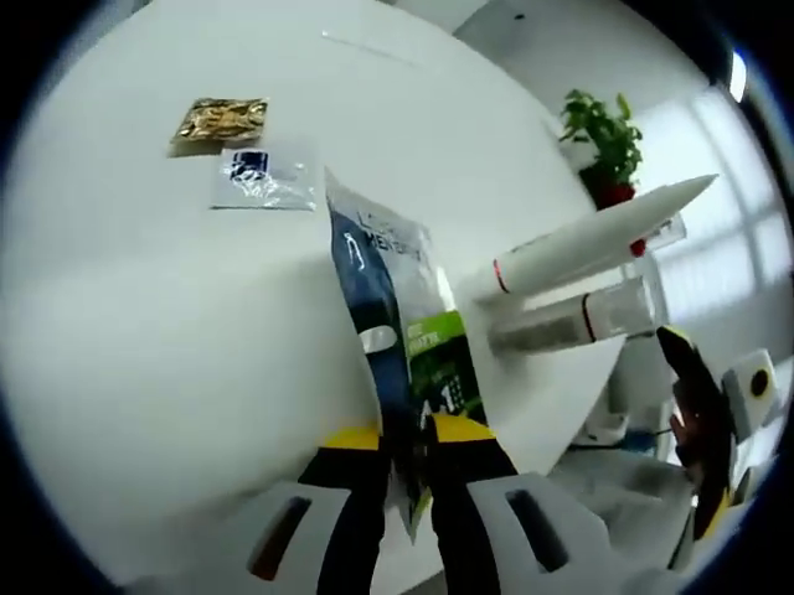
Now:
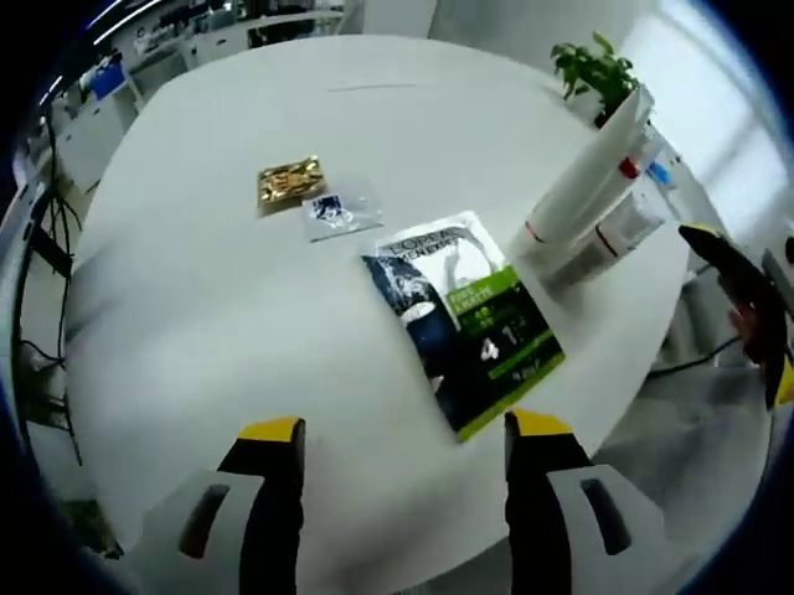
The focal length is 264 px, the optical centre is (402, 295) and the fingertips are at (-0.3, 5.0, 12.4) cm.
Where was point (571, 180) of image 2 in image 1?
[576, 237]
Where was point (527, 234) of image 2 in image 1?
[492, 277]
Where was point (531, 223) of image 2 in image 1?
[501, 265]
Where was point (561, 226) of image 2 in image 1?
[538, 282]
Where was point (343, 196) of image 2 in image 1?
[275, 157]
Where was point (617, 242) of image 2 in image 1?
[600, 325]
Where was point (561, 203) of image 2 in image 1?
[552, 259]
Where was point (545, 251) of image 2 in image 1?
[505, 302]
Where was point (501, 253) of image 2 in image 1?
[450, 288]
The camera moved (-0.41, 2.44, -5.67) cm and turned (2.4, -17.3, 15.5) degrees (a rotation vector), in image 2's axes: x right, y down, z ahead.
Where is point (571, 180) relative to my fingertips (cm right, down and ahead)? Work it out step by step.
In image 1: (576, 237)
Lens distortion: too large to triangulate
Depth ≈ 14.5 cm
Right of the camera ≈ 12.0 cm
Down from the camera ≈ -8.2 cm
From the fingertips = (right, down, depth) - fingertips = (12.0, -8.2, 14.5) - (-0.3, 5.0, 12.4) = (12.3, -13.2, 2.1) cm
Between the fingers? no
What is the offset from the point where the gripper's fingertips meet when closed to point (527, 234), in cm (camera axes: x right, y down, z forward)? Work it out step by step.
In image 1: (492, 277)
Lens distortion: too large to triangulate
Depth ≈ 20.7 cm
Right of the camera ≈ 10.9 cm
Down from the camera ≈ -5.3 cm
From the fingertips = (right, down, depth) - fingertips = (10.9, -5.3, 20.7) - (-0.3, 5.0, 12.4) = (11.2, -10.3, 8.3) cm
Between the fingers? no
